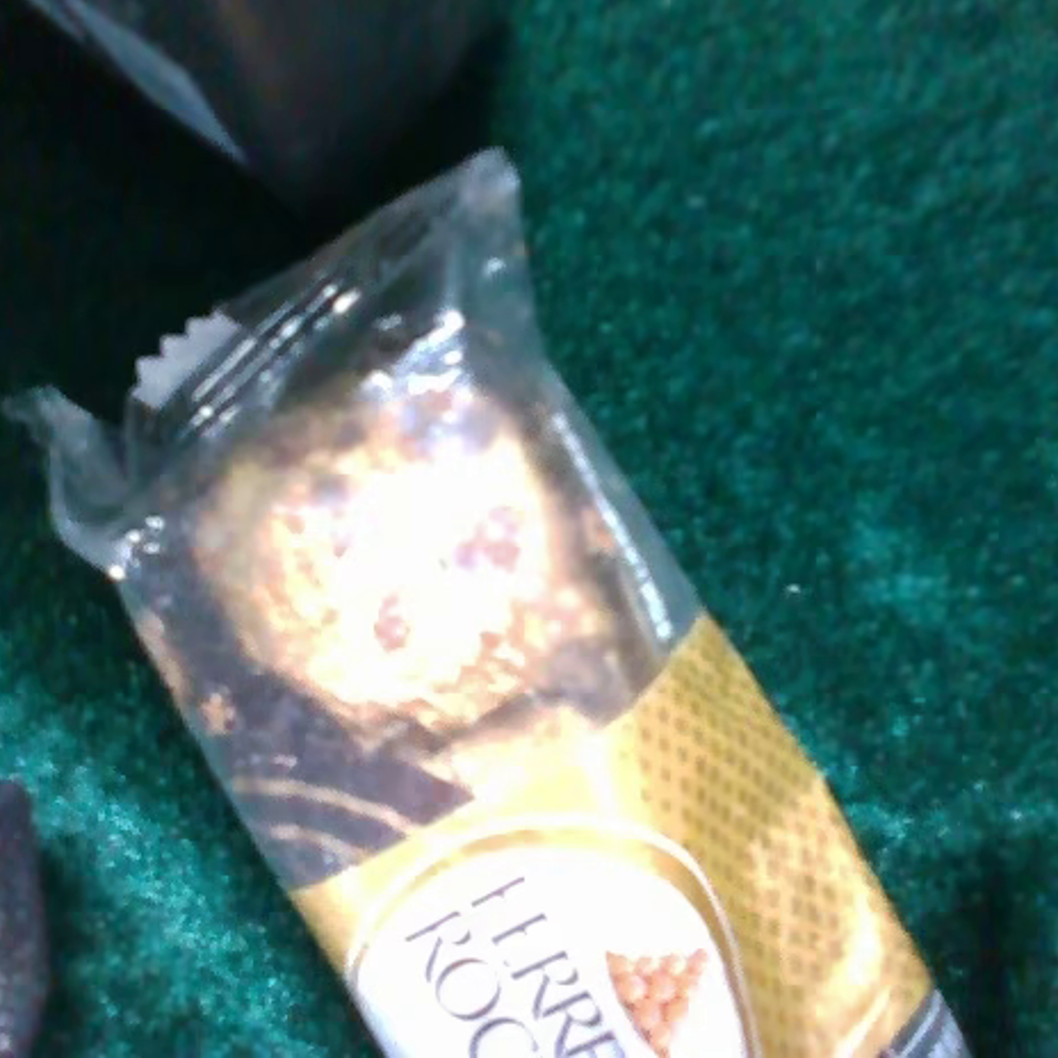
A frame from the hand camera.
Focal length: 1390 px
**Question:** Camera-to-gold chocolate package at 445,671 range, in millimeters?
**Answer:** 113

